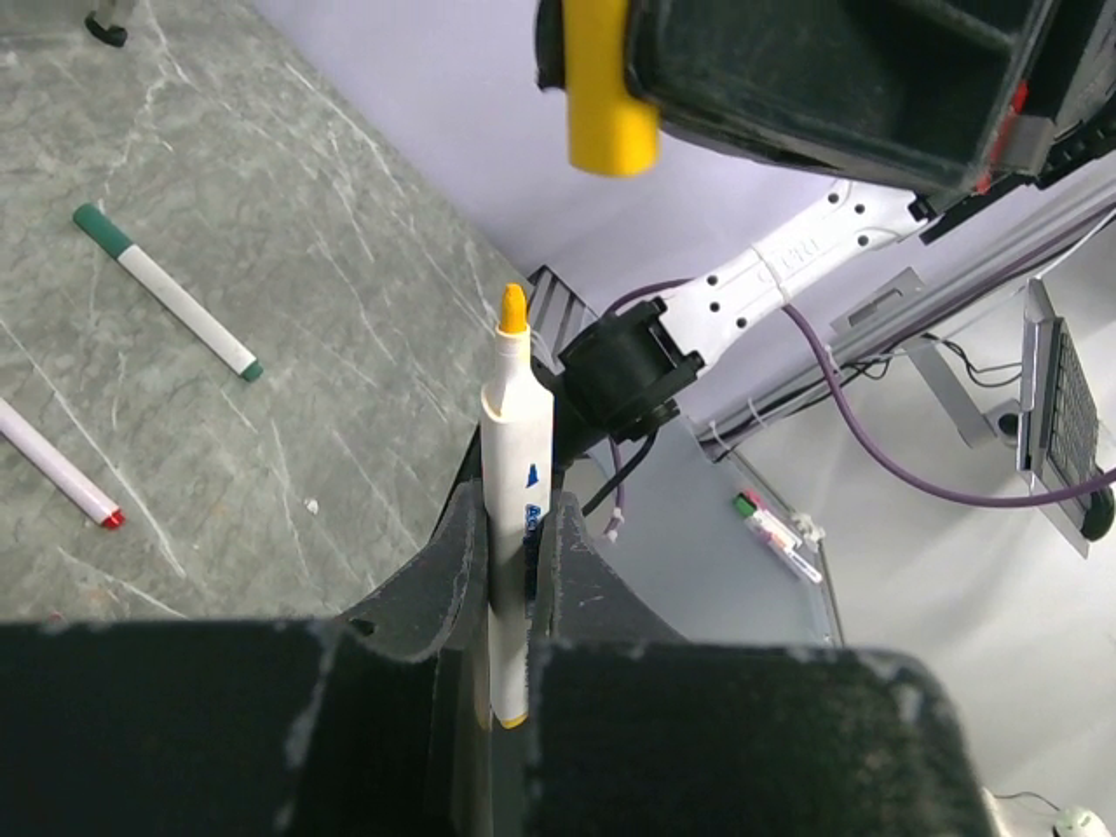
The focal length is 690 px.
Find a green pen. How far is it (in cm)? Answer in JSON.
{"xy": [166, 288], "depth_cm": 36.7}
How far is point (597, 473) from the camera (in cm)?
62.3
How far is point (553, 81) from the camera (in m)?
0.089
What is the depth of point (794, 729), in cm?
3.1
